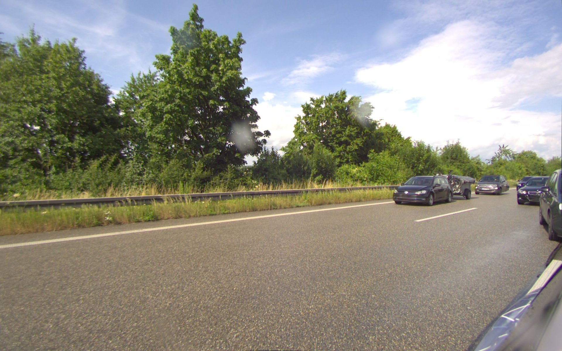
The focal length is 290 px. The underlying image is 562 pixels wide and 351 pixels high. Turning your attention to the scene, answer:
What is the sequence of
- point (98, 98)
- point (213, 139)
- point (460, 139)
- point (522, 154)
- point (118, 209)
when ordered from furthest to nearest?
point (522, 154) > point (460, 139) > point (98, 98) > point (213, 139) > point (118, 209)

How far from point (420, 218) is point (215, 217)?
263 inches

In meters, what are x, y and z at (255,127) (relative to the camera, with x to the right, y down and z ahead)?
(-1.10, -2.21, 14.98)

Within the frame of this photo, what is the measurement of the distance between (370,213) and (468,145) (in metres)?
42.9

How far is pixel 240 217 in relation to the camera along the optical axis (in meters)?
9.85

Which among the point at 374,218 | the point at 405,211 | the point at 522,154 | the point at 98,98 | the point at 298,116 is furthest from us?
the point at 522,154

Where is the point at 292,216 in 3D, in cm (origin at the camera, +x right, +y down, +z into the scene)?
(52, 145, 985)

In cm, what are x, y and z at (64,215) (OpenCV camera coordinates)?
(-566, 110, 774)

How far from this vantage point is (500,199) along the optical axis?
16.6 m

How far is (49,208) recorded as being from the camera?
778 centimetres

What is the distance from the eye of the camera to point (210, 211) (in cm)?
1042

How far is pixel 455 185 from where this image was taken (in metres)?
17.5

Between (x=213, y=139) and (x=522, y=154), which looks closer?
(x=213, y=139)

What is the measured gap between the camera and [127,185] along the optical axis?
1210 centimetres

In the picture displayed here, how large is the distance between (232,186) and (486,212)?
10740 millimetres

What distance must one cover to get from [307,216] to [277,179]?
270 inches

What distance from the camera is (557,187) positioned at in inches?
287

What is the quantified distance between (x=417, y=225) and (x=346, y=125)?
22494 mm

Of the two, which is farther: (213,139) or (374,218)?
(213,139)

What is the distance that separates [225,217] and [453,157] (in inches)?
1463

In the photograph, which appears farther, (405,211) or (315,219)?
(405,211)

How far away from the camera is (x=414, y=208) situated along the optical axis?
1204 cm

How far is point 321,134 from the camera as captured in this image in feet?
96.0
